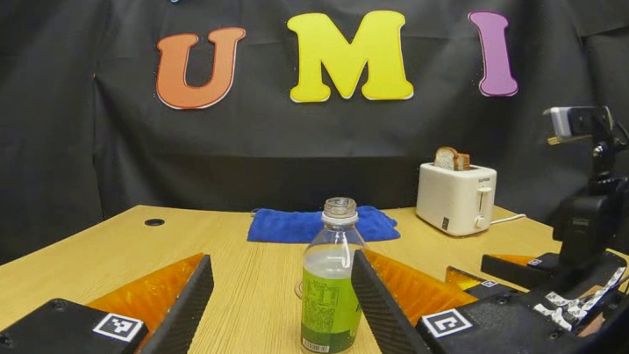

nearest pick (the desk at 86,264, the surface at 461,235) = the desk at 86,264
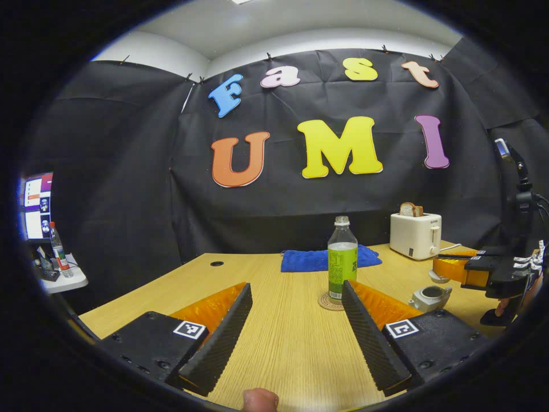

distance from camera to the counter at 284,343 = 208 mm
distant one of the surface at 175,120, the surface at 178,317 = the surface at 175,120
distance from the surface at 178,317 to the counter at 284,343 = 225 mm
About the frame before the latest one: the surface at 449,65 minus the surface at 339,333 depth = 437 mm
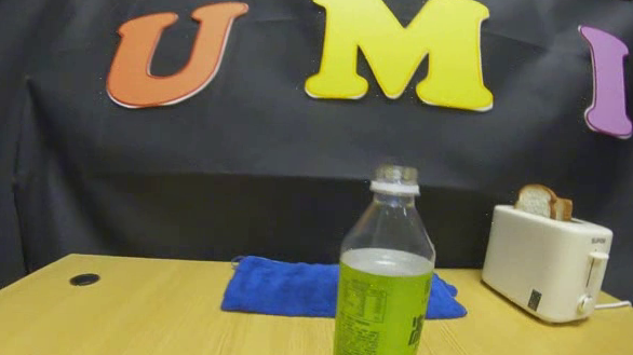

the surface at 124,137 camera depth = 567 mm
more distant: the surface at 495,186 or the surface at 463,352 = the surface at 495,186
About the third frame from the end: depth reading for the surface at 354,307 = 214 mm
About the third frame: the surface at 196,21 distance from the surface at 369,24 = 329 mm
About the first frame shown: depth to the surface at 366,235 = 582 mm
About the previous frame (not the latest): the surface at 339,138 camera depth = 653 mm
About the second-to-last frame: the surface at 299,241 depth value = 703 mm
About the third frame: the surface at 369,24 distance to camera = 563 mm
